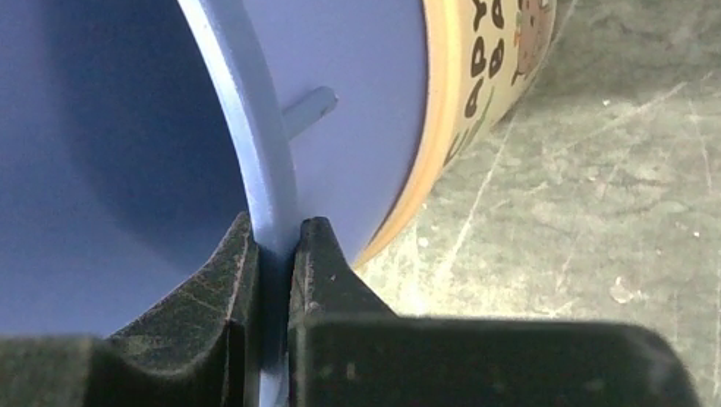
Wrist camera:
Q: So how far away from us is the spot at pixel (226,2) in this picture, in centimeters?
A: Roughly 11.1 centimeters from the viewpoint.
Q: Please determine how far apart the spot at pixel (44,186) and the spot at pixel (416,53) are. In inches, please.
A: approx 6.6 inches
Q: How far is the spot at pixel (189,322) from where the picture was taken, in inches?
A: I'd say 3.2 inches.
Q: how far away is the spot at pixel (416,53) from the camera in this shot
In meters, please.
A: It's roughly 0.196 meters from the lens.
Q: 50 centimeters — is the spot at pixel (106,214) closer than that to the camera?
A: Yes
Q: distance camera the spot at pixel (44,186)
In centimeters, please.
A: Close to 25.9 centimeters.
